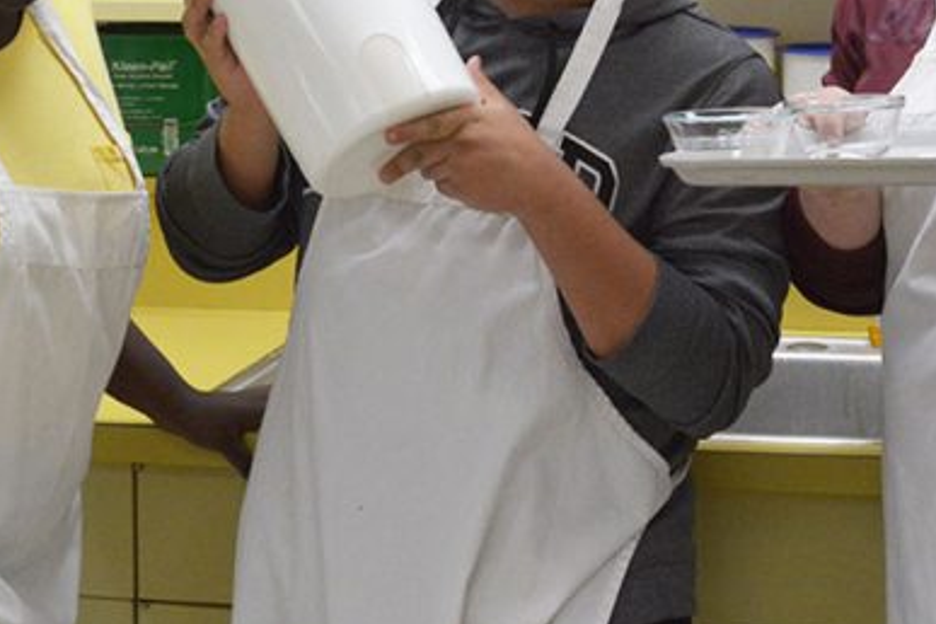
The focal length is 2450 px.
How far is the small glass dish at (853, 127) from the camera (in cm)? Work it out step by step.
Opposite edges: (789, 106), (902, 111)
Real size ≈ 8.5 cm
Size in pixels = √((902 − 789)² + (111 − 106)²) = 113 px
Distance = focal length × real size ÷ size in pixels = 2450 × 8.5 ÷ 113 = 184.3 cm
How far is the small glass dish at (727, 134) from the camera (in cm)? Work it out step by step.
Opposite edges: (668, 135), (790, 127)
Real size ≈ 9.3 cm
Size in pixels = √((790 − 668)² + (135 − 127)²) = 122 px
Distance = focal length × real size ÷ size in pixels = 2450 × 9.3 ÷ 122 = 186.8 cm
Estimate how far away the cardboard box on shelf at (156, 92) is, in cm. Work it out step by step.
Opposite edges: (104, 26), (158, 174)
Real size ≈ 20.8 cm
Size in pixels = √((158 − 104)² + (174 − 26)²) = 158 px
Distance = focal length × real size ÷ size in pixels = 2450 × 20.8 ÷ 158 = 322.5 cm
